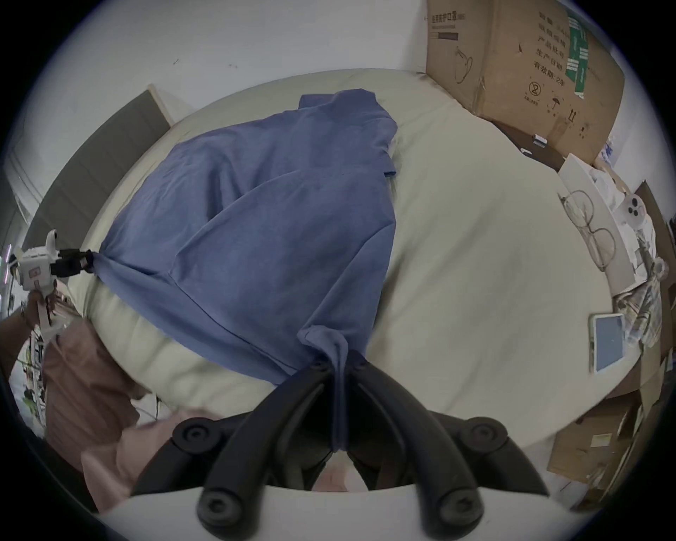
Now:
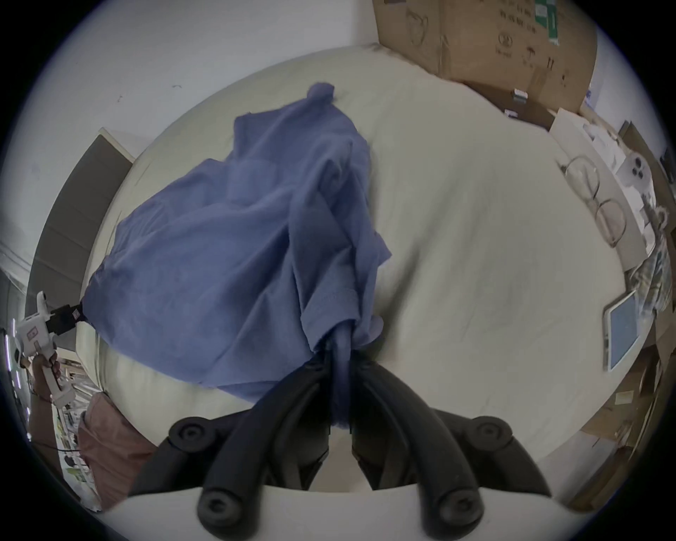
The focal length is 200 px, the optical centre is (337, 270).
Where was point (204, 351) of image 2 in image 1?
[229, 266]
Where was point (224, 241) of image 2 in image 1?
[274, 185]
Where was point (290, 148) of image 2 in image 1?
[342, 134]
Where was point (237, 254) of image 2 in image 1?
[284, 196]
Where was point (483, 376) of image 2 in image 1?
[480, 329]
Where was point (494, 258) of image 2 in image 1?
[492, 240]
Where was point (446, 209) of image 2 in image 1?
[458, 199]
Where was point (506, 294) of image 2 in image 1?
[500, 269]
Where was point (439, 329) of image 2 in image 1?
[445, 279]
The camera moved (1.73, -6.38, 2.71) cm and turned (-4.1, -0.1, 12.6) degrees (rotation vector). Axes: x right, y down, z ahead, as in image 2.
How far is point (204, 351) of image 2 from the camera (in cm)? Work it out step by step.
Same point in image 1: (229, 266)
Lens distortion: too large to triangulate
Estimated depth ≈ 14.0 cm
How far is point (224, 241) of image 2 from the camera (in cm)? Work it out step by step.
Same point in image 1: (274, 185)
Lens distortion: too large to triangulate
Estimated depth ≈ 16.9 cm
